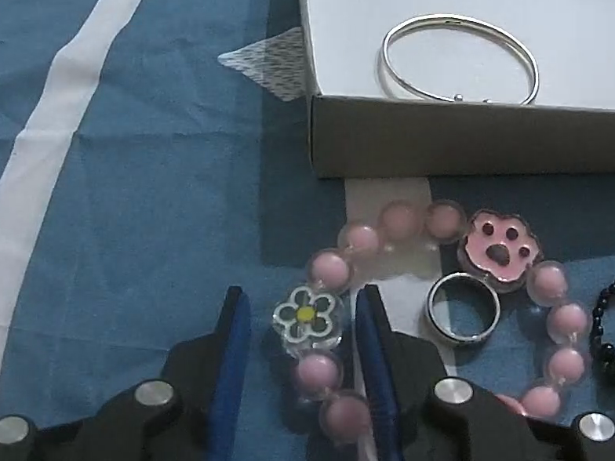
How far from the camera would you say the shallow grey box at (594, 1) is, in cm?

The depth is 25 cm.

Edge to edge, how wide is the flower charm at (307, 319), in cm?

2 cm wide.

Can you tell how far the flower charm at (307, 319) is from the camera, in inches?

Close to 5 in.

